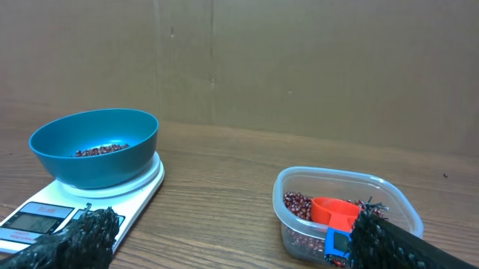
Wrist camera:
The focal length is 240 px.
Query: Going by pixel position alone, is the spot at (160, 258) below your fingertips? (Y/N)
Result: Y
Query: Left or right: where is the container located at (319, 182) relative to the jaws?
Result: Right
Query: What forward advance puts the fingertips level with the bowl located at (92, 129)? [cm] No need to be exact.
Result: Around 31 centimetres
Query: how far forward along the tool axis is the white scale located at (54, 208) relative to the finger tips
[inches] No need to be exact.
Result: Around 7 inches
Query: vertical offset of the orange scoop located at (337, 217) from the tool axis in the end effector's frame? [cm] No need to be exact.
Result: 12 centimetres down
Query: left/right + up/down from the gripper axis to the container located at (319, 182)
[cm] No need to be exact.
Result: 11 centimetres right; 13 centimetres down
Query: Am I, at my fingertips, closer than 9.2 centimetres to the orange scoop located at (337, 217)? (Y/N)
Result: N
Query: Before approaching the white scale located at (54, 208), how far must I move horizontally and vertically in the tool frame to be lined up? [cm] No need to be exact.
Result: 24 centimetres left; 15 centimetres down
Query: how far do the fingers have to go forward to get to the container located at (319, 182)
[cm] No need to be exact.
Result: Around 21 centimetres
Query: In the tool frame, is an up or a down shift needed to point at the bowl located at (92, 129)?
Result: Down
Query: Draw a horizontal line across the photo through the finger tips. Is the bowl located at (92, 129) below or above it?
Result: Above
